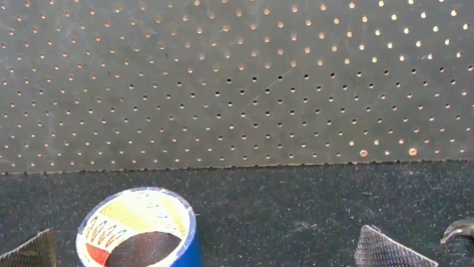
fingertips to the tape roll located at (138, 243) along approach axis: 0.137 meters
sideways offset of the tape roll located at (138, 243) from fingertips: 0.064 meters left
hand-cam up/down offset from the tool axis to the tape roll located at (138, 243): 0.153 meters down
